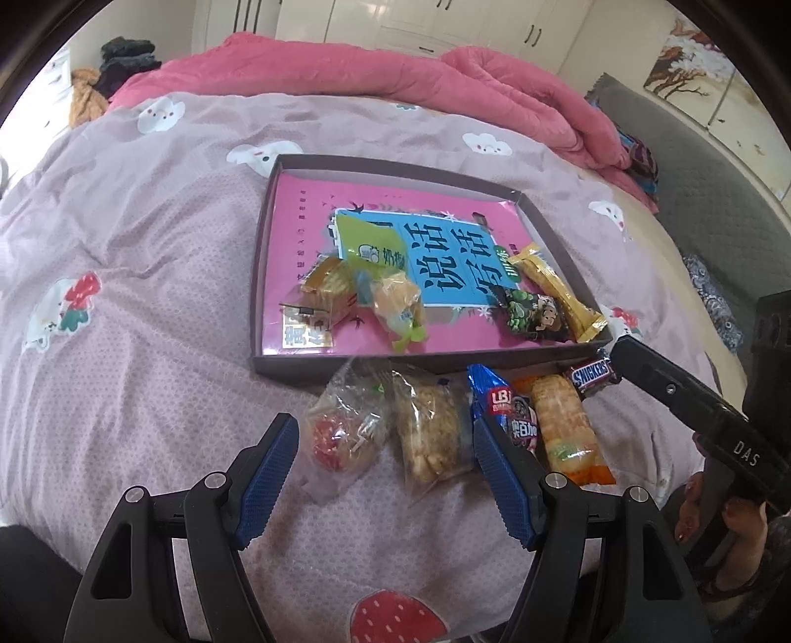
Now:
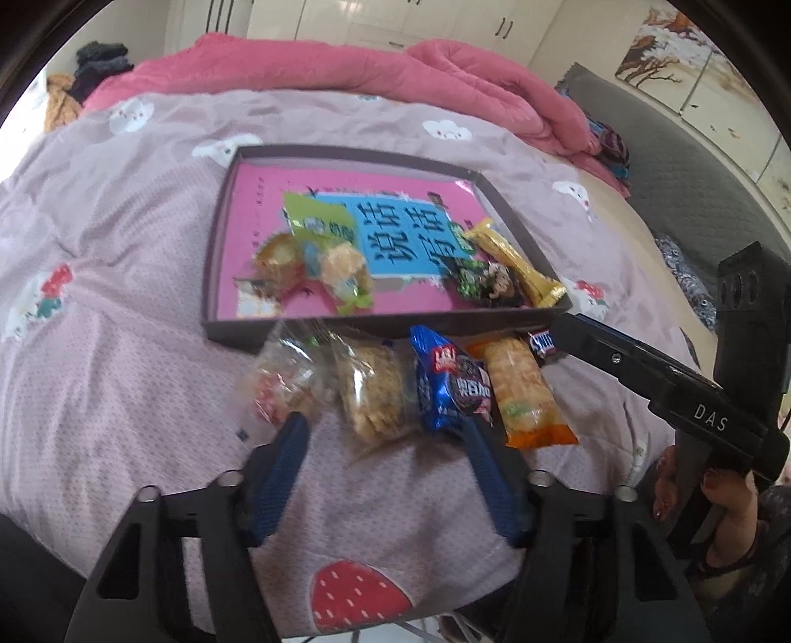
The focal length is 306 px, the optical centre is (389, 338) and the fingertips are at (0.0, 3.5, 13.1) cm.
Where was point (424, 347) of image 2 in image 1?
[481, 387]
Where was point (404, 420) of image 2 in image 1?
[460, 461]
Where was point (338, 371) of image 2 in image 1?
[398, 410]
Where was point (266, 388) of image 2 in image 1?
[327, 434]
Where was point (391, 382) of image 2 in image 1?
[451, 424]
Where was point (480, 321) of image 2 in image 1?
[527, 356]
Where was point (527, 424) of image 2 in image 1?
[572, 466]
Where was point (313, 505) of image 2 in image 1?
[363, 540]
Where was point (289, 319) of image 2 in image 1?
[352, 360]
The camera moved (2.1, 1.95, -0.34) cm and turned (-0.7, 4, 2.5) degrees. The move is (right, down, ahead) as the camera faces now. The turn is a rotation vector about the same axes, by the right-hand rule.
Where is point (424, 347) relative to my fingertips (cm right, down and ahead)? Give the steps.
In image 1: (481, 387)
Lens distortion: too large to triangulate
Estimated depth ≈ 17.7 cm
Right of the camera = (x - centre x) · depth / focal length = (424 - 389) · 17.7 / 306 = 2.0 cm
Down from the camera = (y - centre y) · depth / focal length = (347 - 338) · 17.7 / 306 = 0.5 cm
From the fingertips = (right, down, depth) - fingertips = (2.0, 0.5, 17.7) - (0.0, 3.5, 13.1) = (2.0, -3.0, 4.6) cm
Between the fingers? no
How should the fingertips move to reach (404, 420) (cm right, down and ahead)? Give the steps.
In image 1: (460, 461)
Lens distortion: too large to triangulate
Estimated depth ≈ 15.6 cm
Right of the camera = (x - centre x) · depth / focal length = (404 - 389) · 15.6 / 306 = 0.8 cm
Down from the camera = (y - centre y) · depth / focal length = (420 - 338) · 15.6 / 306 = 4.2 cm
From the fingertips = (right, down, depth) - fingertips = (0.8, 4.2, 15.6) - (0.0, 3.5, 13.1) = (0.8, 0.7, 2.5) cm
Between the fingers? no
